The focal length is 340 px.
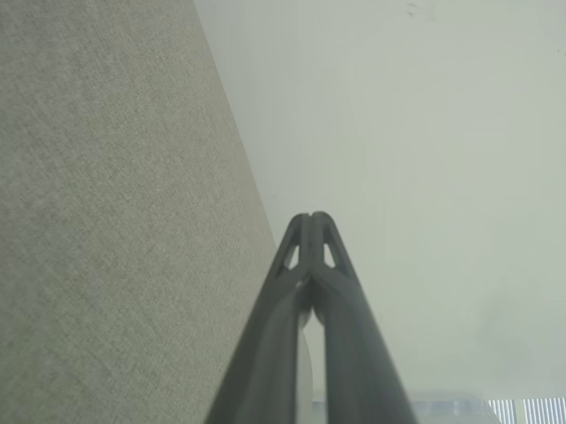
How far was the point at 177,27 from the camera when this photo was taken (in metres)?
0.308

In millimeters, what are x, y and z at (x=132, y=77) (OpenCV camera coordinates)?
(-99, -89, 234)

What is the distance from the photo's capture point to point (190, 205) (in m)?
0.288

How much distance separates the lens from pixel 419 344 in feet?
3.249

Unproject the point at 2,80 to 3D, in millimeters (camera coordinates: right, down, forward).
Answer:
(-117, -56, 152)

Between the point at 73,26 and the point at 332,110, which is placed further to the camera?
the point at 332,110

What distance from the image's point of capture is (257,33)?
53.7cm

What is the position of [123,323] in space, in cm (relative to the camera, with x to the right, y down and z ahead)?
(-9.0, 6.3, 20.7)

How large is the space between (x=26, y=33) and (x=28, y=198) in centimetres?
7.6

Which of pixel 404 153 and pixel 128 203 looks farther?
pixel 404 153

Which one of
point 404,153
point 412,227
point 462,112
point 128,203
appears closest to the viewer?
point 128,203

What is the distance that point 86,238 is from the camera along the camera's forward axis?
18.8 cm

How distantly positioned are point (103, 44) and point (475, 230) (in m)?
0.751

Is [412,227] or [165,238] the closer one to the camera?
[165,238]

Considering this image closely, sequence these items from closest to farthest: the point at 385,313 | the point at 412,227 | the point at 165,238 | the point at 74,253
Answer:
1. the point at 74,253
2. the point at 165,238
3. the point at 412,227
4. the point at 385,313

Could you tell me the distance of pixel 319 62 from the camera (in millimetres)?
550

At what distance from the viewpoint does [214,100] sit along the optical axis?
0.372 metres

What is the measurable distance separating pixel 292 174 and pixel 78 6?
0.514 meters

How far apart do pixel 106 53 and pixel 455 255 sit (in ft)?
2.576

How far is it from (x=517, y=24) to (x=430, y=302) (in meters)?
0.673

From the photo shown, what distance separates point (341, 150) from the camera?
2.108 ft

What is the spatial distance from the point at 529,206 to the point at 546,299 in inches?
13.29

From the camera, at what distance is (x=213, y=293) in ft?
1.010
